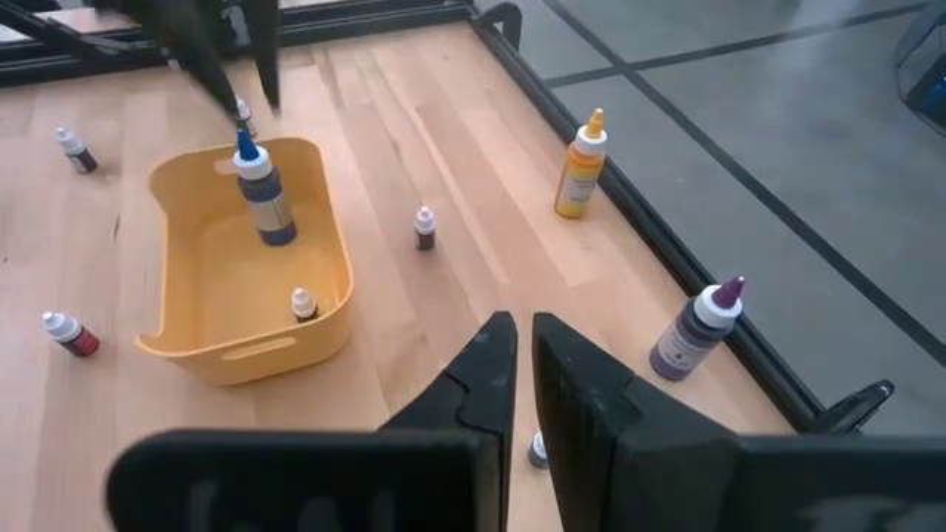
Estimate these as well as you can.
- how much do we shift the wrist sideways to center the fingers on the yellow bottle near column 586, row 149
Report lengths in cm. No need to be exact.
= right by 9
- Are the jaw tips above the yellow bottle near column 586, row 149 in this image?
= no
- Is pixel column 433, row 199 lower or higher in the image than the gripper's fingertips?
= higher
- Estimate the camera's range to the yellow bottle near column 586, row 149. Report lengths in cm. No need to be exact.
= 44
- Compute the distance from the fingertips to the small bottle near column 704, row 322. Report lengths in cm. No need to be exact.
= 27
